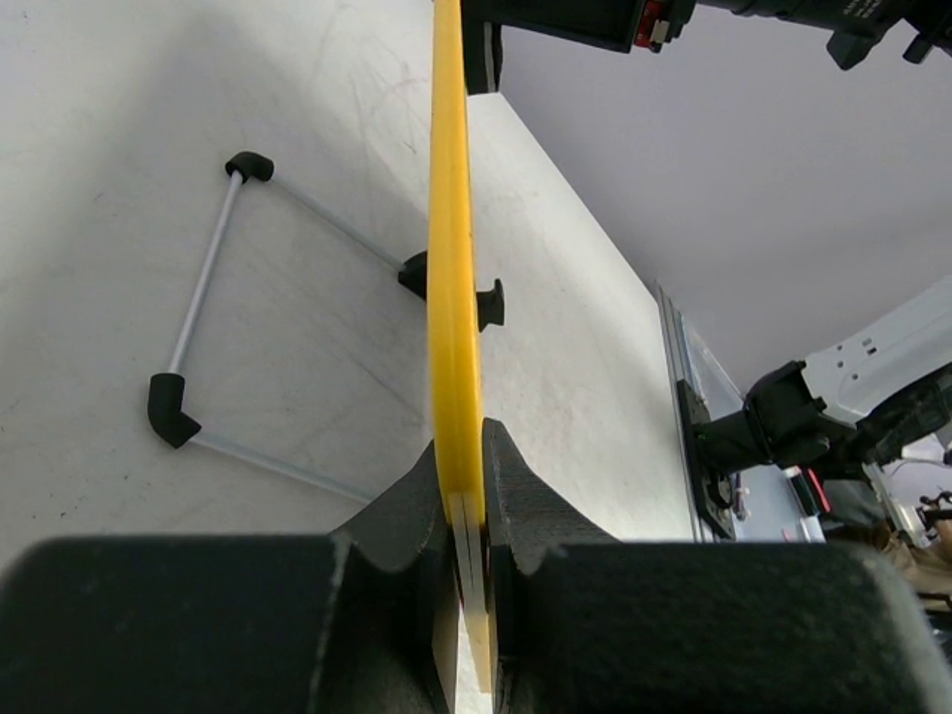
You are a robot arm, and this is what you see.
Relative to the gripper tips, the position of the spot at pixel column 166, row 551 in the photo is lower.
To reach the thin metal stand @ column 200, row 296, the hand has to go left.
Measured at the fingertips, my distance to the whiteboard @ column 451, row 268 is 8.0 centimeters.
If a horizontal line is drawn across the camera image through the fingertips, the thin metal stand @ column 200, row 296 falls above it.
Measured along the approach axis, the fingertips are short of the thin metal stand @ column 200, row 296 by 8.1 centimeters.
